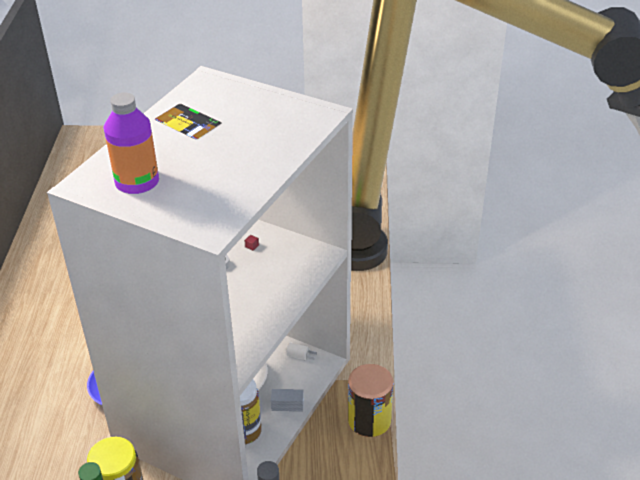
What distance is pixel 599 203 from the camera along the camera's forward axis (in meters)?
3.240

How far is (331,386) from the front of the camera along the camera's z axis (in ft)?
5.486

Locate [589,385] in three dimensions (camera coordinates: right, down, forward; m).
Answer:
(0.757, 0.409, 2.628)

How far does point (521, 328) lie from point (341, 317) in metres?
1.295

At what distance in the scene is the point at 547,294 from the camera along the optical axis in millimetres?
2905

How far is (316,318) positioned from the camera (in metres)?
1.674

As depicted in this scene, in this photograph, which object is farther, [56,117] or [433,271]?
[433,271]

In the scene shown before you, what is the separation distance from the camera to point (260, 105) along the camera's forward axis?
1.374m

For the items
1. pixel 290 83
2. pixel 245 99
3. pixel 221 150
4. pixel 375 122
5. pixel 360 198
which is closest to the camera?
pixel 221 150

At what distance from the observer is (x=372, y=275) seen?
1.892 m

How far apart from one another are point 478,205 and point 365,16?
28.53 inches

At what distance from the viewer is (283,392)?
63.42 inches

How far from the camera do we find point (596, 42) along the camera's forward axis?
1535mm

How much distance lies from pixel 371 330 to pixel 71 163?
872 mm

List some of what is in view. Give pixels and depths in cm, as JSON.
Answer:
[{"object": "can", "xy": [370, 400], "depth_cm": 151.9}, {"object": "charger", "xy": [299, 351], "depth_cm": 169.0}]

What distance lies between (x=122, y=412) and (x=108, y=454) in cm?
9.7

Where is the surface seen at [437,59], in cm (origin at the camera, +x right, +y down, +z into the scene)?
(31.8, -48.8, 252.9)

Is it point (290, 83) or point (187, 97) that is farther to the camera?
point (290, 83)
